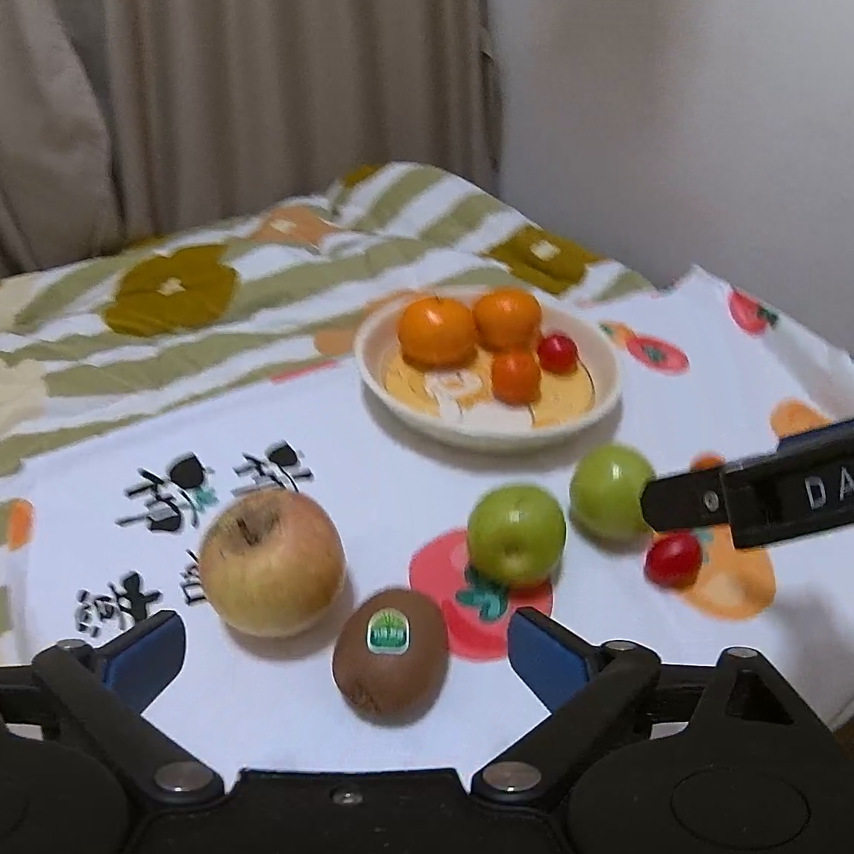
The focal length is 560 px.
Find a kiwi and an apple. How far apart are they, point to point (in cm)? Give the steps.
Kiwi: pixel (390, 655), depth ~ 22.7 cm
Apple: pixel (272, 573), depth ~ 23.8 cm
Difference across the image ~ 6.1 cm
Depth difference = 23.8 - 22.7 = 1.1 cm
Total distance = sqrt(difference across the image**2 + depth difference**2) = sqrt(6.1**2 + 1.1**2) = 6.2 cm
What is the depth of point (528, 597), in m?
0.28
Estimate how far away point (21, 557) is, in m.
0.32
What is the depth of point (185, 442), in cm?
39.4
